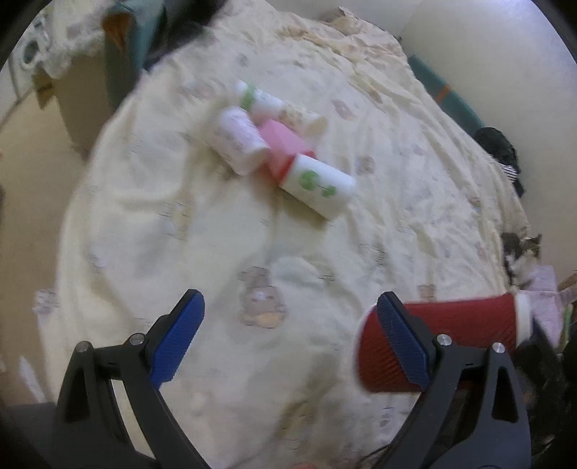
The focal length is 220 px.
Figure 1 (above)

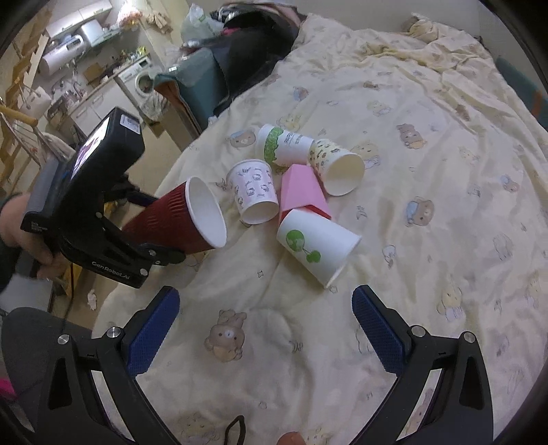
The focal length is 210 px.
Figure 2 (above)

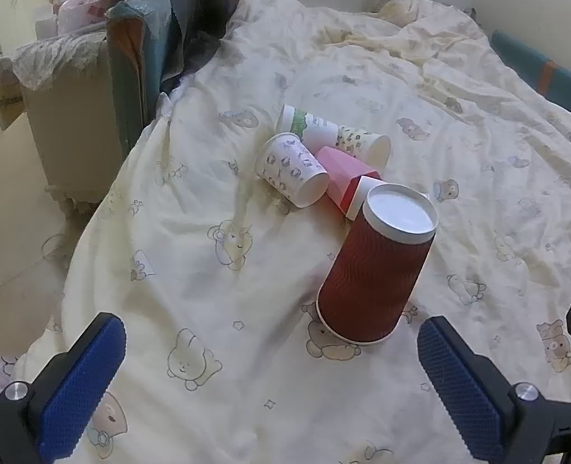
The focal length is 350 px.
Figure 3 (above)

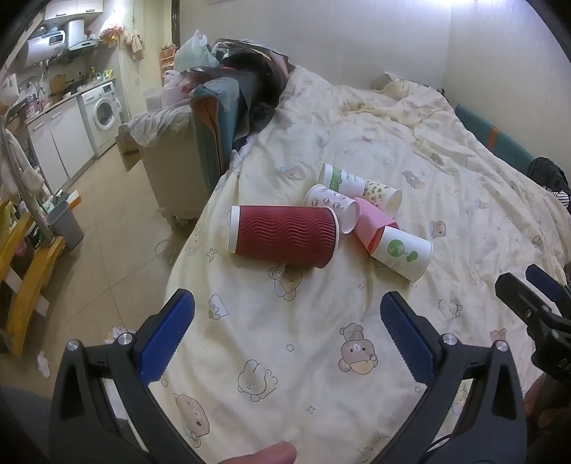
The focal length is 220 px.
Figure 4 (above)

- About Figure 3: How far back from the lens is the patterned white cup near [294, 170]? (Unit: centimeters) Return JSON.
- {"estimate_cm": 38.2}
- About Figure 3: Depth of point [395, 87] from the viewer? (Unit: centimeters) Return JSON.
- {"estimate_cm": 76.9}
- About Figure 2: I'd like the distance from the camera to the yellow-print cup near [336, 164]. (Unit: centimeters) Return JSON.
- {"estimate_cm": 25.7}
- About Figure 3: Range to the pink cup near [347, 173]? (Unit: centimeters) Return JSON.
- {"estimate_cm": 39.0}
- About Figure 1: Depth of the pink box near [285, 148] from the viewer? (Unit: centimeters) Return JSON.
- {"estimate_cm": 27.1}
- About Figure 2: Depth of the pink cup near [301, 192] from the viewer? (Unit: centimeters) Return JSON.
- {"estimate_cm": 25.4}
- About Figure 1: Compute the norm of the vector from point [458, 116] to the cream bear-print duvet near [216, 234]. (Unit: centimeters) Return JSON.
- {"estimate_cm": 135.2}
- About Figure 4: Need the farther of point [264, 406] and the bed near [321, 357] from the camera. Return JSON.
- {"estimate": "bed near [321, 357]"}
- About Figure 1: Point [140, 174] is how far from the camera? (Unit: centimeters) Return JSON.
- {"estimate_cm": 21.1}
